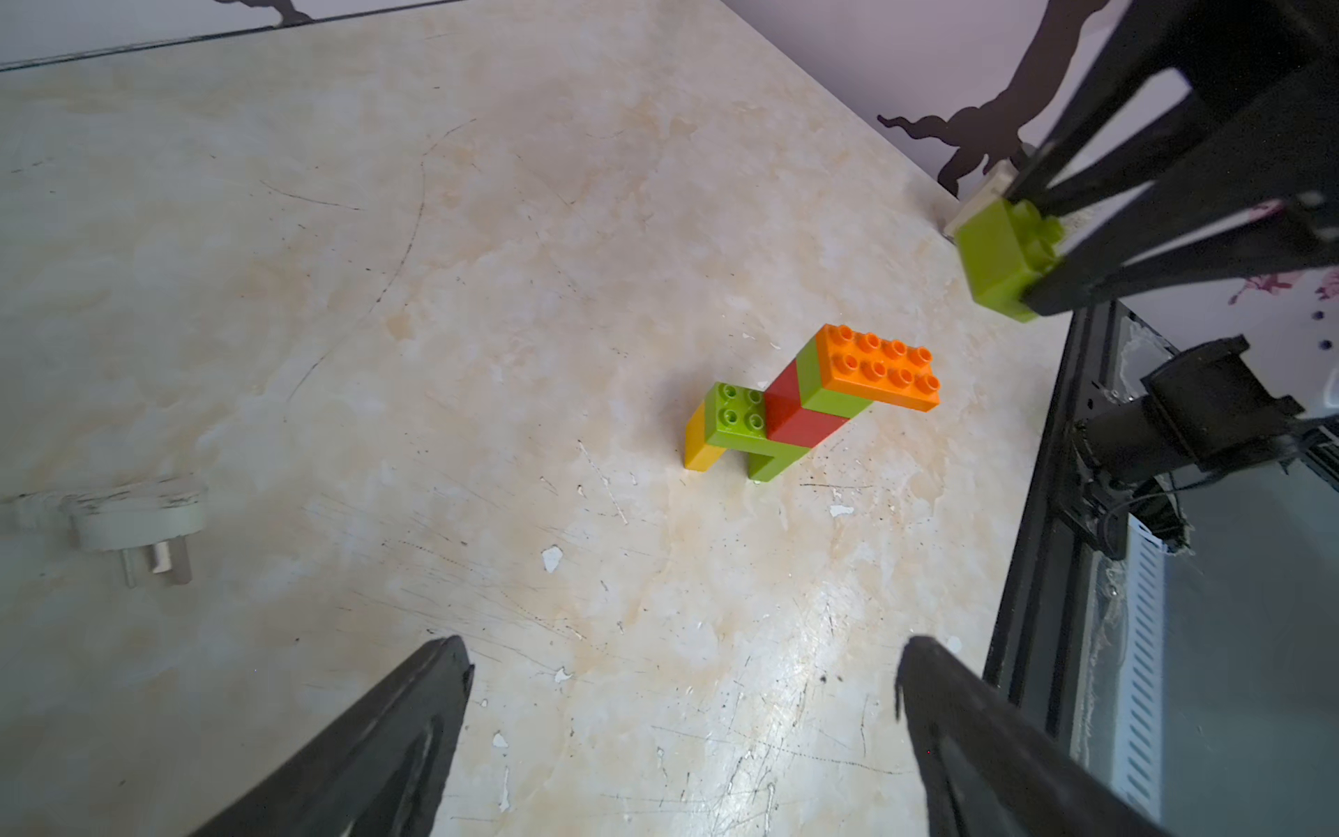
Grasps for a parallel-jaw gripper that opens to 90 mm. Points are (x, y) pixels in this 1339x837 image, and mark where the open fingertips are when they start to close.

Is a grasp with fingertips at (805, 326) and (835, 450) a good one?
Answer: Yes

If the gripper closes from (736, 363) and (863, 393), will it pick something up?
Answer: No

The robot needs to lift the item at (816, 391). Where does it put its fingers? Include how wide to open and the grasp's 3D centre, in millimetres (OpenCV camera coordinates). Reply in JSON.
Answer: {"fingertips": [[812, 328], [833, 449]], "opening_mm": 72, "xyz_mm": [80, -9, 253]}

